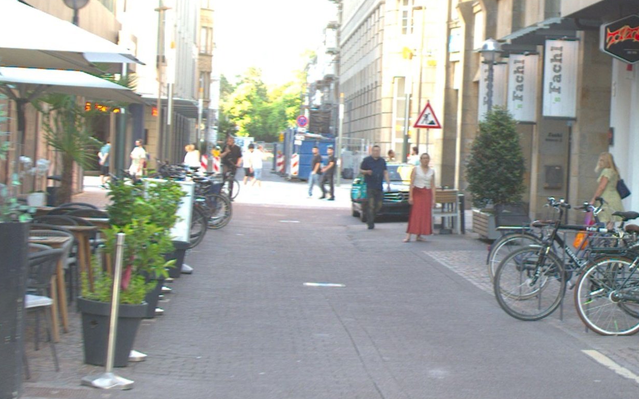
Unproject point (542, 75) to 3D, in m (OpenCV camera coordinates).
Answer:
(4.78, -2.63, 37.87)

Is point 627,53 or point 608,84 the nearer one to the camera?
point 627,53

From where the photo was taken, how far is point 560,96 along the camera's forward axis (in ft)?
108

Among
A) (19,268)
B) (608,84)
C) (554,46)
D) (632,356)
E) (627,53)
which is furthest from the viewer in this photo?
(554,46)

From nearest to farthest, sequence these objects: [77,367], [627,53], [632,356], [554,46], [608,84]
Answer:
[77,367] → [632,356] → [627,53] → [608,84] → [554,46]

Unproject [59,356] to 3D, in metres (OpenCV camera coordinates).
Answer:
(-1.86, 1.11, 12.65)

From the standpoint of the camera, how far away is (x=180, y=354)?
13381 millimetres

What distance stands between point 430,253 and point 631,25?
5120 mm

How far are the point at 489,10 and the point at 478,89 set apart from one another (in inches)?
90.0

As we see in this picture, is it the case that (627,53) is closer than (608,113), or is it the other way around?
(627,53)

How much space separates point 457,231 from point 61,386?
23.7m

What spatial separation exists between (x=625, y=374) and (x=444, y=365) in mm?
1365

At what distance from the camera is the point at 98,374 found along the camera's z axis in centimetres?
1186

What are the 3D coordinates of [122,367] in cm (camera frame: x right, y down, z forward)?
(-130, 110, 1169)

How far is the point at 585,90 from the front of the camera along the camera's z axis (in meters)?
33.1

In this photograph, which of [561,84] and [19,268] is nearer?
[19,268]

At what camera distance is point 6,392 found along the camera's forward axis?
32.7 feet

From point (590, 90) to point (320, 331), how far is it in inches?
735

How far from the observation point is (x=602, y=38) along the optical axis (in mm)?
32750

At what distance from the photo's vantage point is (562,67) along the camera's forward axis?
33096 mm

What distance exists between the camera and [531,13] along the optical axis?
4228 centimetres

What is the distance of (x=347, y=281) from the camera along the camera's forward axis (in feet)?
75.5

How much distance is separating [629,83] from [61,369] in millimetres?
19613
